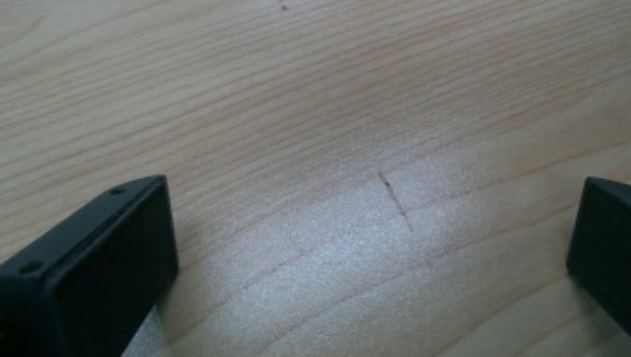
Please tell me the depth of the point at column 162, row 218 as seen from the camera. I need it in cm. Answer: 8.2 cm
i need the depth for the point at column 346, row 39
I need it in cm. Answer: 12.7 cm
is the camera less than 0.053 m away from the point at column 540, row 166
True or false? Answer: False
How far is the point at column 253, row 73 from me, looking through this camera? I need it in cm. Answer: 12.3 cm
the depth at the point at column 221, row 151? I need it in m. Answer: 0.112 m
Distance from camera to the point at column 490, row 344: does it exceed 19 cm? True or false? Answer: False
